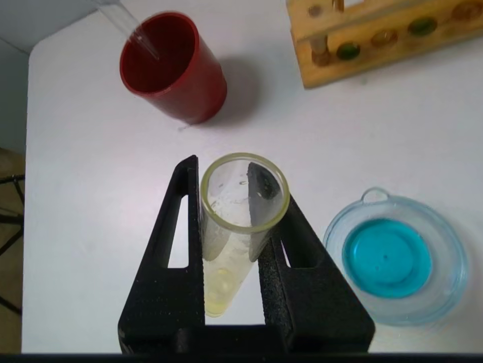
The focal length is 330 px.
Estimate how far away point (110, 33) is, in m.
0.459
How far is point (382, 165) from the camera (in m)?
0.279
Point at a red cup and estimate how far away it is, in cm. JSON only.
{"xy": [178, 81], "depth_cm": 27.2}
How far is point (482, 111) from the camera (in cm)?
25.7
